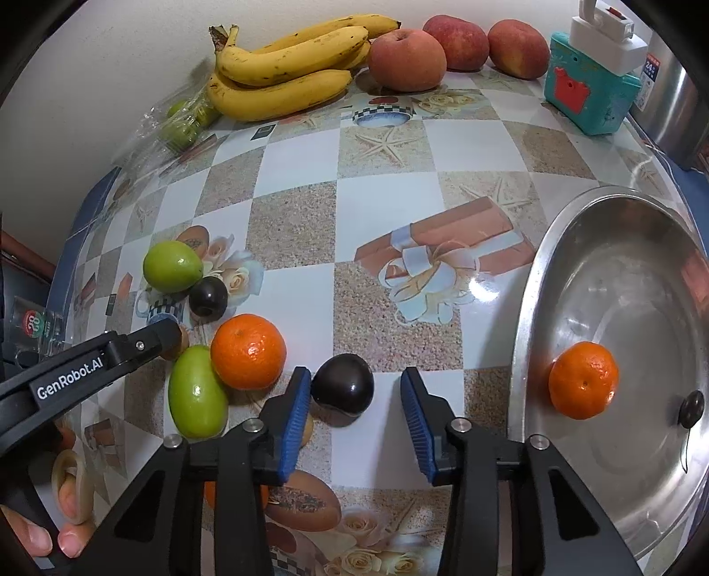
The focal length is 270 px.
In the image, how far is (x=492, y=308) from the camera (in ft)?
0.41

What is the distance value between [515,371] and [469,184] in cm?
11.7

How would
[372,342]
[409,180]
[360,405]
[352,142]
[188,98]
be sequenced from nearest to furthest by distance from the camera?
[360,405] < [372,342] < [409,180] < [352,142] < [188,98]

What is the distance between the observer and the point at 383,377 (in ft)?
0.43

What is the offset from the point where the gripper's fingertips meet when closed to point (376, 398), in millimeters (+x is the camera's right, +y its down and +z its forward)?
(10, 10, -1)

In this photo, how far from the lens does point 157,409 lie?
0.512 feet

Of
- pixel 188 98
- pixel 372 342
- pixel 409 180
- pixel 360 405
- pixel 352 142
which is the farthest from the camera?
pixel 188 98

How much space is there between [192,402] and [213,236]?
12.6cm

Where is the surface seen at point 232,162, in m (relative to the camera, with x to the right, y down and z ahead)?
(-0.111, -0.130, 0.208)

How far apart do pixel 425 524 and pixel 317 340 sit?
11.7 centimetres

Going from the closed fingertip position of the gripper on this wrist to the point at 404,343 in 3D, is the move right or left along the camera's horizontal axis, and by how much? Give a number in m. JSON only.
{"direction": "right", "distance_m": 0.025}

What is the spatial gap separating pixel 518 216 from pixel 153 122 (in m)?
0.51

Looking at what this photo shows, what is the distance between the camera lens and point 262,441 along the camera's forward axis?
0.232ft

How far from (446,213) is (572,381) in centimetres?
11.3

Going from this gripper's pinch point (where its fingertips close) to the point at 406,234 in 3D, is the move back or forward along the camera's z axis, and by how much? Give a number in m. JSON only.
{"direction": "forward", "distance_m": 0.018}

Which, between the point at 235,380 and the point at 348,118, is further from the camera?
the point at 348,118

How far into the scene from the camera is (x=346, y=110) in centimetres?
19.6

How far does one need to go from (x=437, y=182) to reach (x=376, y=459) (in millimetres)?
163

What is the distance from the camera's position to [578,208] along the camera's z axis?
97 millimetres

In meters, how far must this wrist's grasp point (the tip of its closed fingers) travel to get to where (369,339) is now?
0.02

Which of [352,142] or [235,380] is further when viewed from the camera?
[352,142]

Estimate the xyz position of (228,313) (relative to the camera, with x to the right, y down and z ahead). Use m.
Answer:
(-0.080, 0.006, 0.162)

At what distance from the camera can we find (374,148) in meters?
0.17

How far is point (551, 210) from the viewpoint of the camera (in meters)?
0.13

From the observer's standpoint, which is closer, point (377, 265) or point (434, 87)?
point (377, 265)

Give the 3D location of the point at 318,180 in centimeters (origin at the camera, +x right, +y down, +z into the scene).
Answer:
(-2.4, -8.5, 17.3)

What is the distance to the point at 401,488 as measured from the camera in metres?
0.11
